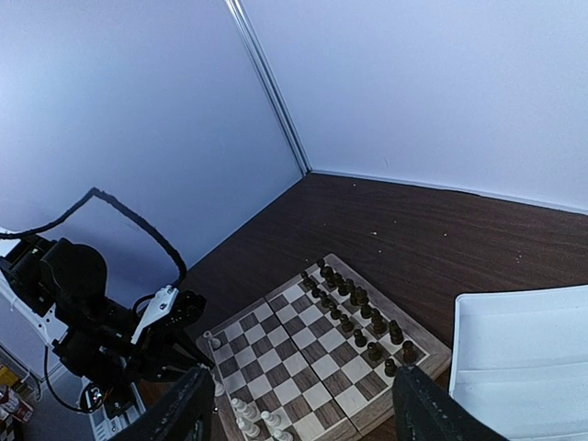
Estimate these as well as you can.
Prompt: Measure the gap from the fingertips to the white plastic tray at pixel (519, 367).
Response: 337 millimeters.

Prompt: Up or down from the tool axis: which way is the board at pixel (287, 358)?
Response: Down.

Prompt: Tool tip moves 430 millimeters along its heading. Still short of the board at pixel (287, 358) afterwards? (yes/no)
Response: No.

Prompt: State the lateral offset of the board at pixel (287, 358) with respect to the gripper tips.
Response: 18 millimeters left.

